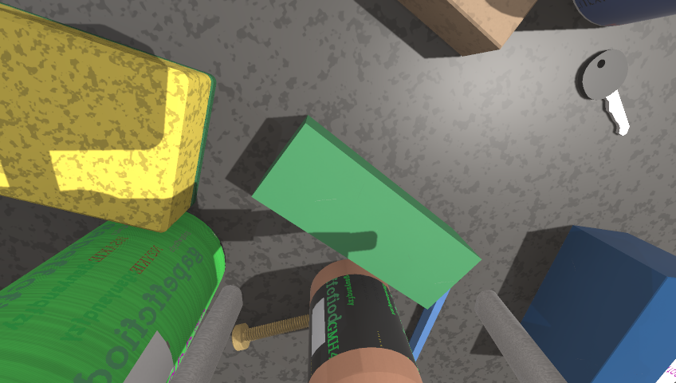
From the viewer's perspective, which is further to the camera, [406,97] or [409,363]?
[406,97]

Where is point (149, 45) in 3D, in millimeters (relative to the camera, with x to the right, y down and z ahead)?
(-84, -65, 123)

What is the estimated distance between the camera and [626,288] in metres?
0.141

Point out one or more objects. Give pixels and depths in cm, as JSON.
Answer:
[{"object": "key", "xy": [606, 84], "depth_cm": 14.1}, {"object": "sponge", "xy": [98, 124], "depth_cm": 10.2}, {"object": "block", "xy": [363, 215], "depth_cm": 12.5}, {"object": "can", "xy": [112, 306], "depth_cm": 8.8}, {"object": "bolt", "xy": [265, 330], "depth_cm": 17.5}, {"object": "bottle", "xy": [355, 329], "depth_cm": 12.2}]

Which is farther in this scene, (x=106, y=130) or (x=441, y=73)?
(x=441, y=73)

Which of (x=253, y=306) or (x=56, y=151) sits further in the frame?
(x=253, y=306)

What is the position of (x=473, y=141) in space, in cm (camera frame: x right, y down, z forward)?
(7.4, -2.7, 14.9)

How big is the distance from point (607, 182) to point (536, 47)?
0.096m

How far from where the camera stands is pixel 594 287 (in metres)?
0.156

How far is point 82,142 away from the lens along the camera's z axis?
0.104 m

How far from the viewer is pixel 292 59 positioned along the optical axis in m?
0.129

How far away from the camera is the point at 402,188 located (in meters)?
0.156

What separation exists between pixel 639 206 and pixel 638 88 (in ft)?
0.246

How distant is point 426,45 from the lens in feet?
0.429

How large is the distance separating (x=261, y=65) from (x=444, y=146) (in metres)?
0.101

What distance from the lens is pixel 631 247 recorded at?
154 millimetres

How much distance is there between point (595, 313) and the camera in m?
0.154
